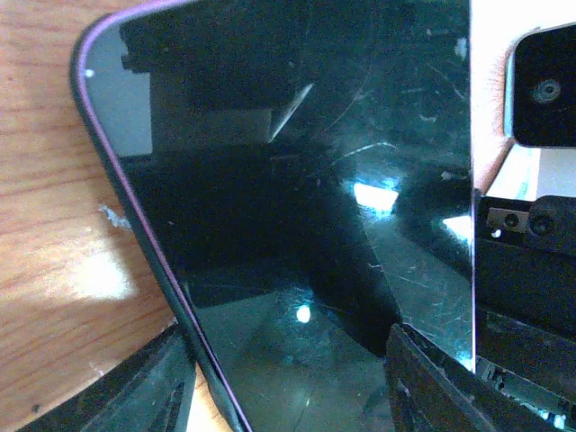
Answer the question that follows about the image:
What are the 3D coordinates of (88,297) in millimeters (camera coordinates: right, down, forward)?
(-43, 18, 77)

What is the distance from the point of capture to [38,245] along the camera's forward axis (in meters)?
0.068

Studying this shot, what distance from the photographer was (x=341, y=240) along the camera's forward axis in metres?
0.091

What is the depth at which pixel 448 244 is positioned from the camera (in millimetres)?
103

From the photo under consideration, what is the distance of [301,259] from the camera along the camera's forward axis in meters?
0.088

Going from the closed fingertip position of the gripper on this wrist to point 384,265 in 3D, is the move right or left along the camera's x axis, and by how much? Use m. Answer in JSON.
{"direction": "right", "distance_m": 0.026}

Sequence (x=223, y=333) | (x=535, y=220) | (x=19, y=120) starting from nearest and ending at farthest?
(x=19, y=120), (x=223, y=333), (x=535, y=220)

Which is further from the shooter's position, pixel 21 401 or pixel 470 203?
pixel 470 203

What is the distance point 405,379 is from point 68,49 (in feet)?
0.327

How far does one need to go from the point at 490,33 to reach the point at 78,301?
11.83 inches

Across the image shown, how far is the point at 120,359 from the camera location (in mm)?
84

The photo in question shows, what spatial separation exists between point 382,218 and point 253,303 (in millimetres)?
40

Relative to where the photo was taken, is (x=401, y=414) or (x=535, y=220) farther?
(x=535, y=220)

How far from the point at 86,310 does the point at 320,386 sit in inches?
2.41

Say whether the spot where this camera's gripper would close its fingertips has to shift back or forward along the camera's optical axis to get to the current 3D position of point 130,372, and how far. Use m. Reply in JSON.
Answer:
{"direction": "back", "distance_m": 0.029}

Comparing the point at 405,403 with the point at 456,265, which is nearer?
the point at 405,403

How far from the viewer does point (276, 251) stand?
3.36 inches

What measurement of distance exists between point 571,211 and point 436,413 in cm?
9.6

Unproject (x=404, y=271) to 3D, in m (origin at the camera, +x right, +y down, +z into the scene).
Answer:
(0.033, 0.015, 0.098)

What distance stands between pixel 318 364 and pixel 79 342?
0.057m

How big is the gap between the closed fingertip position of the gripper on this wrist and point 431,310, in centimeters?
4.3

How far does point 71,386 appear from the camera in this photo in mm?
77

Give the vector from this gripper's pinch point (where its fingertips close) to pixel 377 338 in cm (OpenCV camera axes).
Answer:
(2.4, -0.1, 0.1)

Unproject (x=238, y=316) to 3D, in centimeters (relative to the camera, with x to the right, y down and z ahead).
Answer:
(-1.1, 2.4, 8.5)

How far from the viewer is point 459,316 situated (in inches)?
4.25

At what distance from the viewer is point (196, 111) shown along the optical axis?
7.2cm

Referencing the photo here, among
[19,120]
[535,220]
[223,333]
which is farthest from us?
[535,220]
